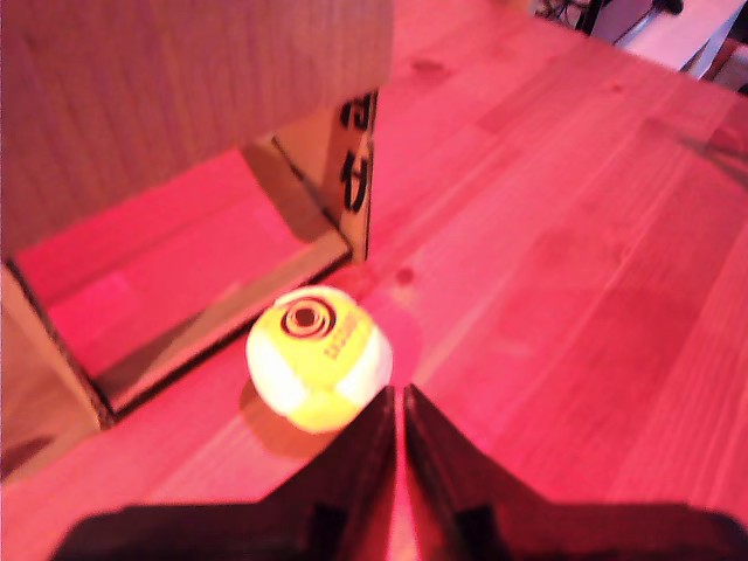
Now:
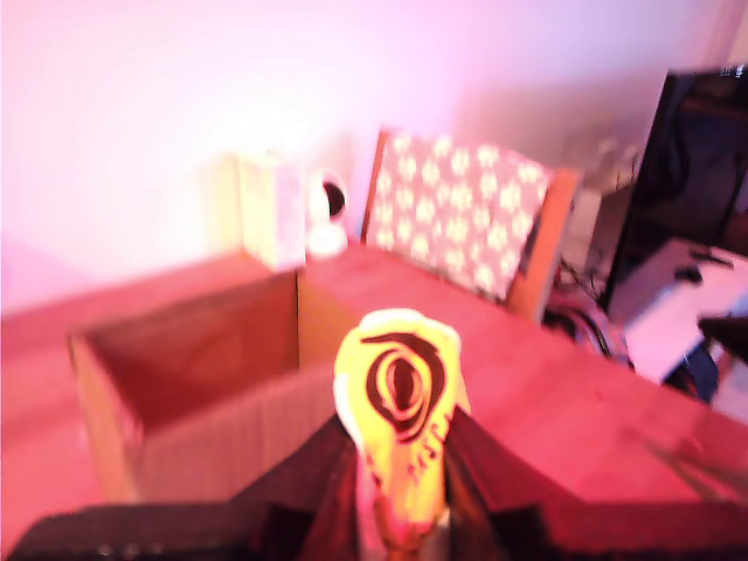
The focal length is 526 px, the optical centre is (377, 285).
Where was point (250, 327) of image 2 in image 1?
out of view
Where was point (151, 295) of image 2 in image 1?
out of view
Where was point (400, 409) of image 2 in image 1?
moved
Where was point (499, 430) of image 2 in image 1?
[500, 132]
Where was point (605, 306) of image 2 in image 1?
[589, 30]
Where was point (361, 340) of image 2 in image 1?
moved
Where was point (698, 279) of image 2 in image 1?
[678, 8]
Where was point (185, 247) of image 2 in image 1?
out of view
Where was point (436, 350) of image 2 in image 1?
moved
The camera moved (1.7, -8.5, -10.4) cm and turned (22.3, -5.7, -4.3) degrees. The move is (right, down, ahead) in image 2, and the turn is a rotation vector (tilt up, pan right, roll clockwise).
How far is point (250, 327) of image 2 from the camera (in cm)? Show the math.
In image 1: out of view, so can't triangulate
Depth by eye ≈ 36.1 cm
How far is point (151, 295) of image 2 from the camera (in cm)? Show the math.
In image 1: out of view, so can't triangulate
Depth by eye ≈ 67.1 cm
